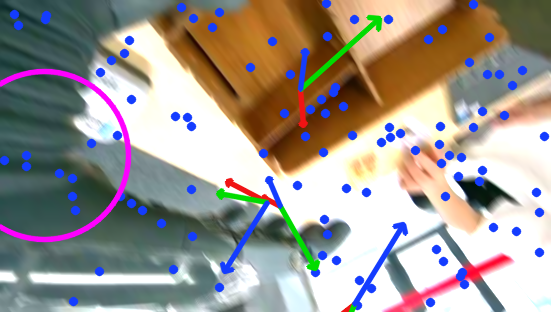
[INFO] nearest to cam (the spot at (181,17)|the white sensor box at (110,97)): the spot at (181,17)
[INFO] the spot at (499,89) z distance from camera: 46.6 centimetres
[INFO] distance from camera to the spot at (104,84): 24.8 centimetres
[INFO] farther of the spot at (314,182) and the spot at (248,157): the spot at (314,182)
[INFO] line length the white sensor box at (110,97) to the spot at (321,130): 19.6 centimetres
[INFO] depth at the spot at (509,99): 49.7 centimetres
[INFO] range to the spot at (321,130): 23.8 centimetres
